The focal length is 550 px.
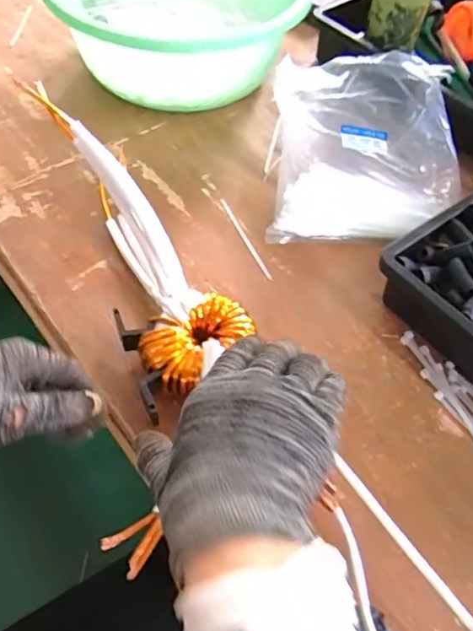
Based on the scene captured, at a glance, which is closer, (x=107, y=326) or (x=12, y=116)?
(x=107, y=326)

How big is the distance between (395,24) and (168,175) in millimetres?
347

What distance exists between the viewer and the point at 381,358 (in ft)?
1.614

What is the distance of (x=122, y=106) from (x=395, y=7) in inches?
13.93

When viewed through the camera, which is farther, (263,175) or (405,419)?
(263,175)

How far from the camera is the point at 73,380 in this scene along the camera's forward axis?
0.384 m

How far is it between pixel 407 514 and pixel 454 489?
0.147 feet

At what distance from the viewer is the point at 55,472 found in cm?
114.4

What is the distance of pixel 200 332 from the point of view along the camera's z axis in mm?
452

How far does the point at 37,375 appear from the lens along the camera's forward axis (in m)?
0.372

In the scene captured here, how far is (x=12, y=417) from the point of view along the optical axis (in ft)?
1.140

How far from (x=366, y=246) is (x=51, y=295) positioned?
1.033 ft

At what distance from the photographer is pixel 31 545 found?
3.569 ft

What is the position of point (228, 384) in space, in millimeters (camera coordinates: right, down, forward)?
(-5, 37, 295)

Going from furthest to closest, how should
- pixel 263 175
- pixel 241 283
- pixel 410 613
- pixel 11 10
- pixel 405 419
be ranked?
pixel 11 10, pixel 263 175, pixel 241 283, pixel 405 419, pixel 410 613

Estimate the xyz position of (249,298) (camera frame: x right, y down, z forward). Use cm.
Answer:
(1.2, -1.7, 52.3)

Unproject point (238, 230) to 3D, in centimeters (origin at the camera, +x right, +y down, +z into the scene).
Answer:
(0.2, -8.7, 56.3)

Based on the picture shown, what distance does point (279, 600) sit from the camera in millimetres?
210

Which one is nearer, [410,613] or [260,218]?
[410,613]

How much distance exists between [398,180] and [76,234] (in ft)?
1.123

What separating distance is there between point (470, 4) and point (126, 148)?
1.630 ft

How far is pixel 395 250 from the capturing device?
48.5 cm

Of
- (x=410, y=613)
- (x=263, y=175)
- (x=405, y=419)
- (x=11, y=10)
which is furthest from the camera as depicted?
(x=11, y=10)
